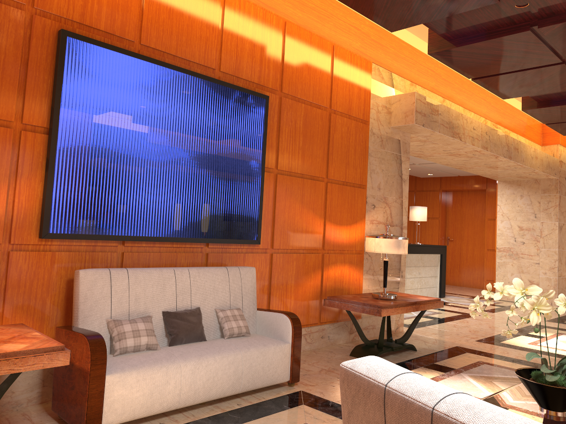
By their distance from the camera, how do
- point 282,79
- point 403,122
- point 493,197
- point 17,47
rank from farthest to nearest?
point 493,197 → point 403,122 → point 282,79 → point 17,47

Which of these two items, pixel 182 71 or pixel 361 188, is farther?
pixel 361 188

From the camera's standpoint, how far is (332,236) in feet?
18.2

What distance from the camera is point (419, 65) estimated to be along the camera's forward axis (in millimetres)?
7088

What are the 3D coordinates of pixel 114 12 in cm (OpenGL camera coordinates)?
(-128, 137, -373)

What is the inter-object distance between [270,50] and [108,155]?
2.08 m

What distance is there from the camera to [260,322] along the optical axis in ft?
14.0

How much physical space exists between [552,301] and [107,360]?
10.2 meters

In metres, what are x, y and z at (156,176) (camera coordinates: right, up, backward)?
(-1.01, 0.13, -3.91)

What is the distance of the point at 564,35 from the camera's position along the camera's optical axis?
184 inches

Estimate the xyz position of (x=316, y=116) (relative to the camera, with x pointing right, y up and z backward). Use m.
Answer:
(0.37, 0.84, -5.39)

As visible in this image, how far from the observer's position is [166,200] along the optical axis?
3966mm

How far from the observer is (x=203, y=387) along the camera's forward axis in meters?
3.35

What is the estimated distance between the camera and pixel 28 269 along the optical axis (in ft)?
10.7

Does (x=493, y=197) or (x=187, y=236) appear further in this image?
(x=493, y=197)

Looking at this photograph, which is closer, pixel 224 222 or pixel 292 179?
pixel 224 222

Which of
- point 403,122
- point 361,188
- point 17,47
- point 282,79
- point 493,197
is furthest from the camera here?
point 493,197

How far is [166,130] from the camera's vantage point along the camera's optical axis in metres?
3.97

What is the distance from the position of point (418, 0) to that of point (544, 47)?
1.74 meters

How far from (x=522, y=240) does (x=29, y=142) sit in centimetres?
1062

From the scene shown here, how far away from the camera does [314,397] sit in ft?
12.5

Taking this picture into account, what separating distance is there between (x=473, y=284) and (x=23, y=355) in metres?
12.9

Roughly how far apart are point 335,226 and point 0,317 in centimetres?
347
